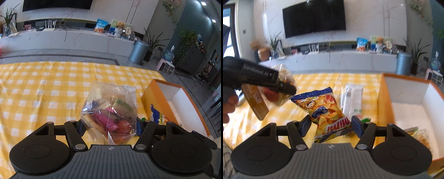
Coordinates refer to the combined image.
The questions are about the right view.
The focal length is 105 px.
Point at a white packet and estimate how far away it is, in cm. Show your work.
Pixel: (352, 96)
Edges: (339, 101), (361, 103)
Apparent size = sqrt((361 - 339)**2 + (103 - 101)**2) = 22 px
Real size ~ 7.2 cm
Depth = focal length * real size / apparent size = 105 * 7.2 / 22 = 34.4 cm
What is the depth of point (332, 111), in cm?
12.3
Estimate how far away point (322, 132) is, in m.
0.113
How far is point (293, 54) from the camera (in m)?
2.090
